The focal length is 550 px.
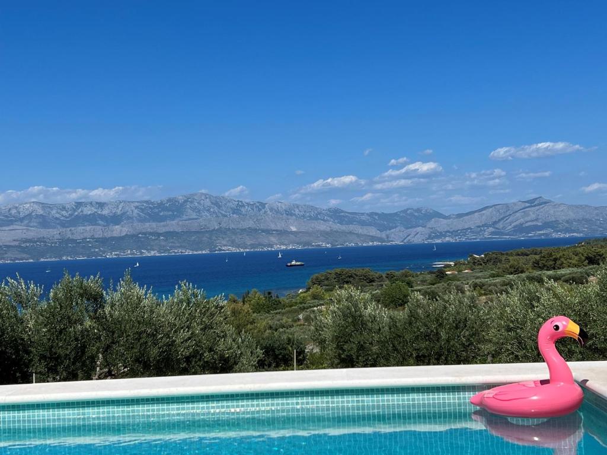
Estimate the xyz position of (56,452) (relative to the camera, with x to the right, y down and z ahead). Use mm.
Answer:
(-3362, 3072, 7434)

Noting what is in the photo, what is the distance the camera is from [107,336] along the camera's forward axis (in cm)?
1013

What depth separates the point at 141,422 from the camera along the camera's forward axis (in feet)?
26.6

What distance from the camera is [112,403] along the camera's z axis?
8.16 meters

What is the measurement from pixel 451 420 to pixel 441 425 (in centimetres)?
21

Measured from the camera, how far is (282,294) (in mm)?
78062

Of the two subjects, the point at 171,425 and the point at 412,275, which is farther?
the point at 412,275

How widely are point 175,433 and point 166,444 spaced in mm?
280

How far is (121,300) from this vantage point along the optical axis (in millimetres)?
10648

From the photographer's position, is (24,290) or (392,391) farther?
(24,290)

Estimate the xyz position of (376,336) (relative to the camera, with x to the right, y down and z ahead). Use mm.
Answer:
(1468, 2212, 11039)

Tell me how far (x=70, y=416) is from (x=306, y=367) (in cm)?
629

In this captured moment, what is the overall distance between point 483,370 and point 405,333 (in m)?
2.26

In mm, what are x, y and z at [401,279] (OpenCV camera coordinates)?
(10908, 5868, 61062)

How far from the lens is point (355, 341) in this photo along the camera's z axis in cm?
1109

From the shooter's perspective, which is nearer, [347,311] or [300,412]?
[300,412]

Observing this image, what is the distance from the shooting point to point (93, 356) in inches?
396

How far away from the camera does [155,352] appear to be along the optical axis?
395 inches

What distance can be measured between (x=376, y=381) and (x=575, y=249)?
5046 cm

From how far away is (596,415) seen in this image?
7.45 m

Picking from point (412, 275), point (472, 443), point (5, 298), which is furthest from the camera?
point (412, 275)

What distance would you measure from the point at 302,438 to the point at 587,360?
604 centimetres

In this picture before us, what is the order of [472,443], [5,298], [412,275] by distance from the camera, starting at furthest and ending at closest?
1. [412,275]
2. [5,298]
3. [472,443]
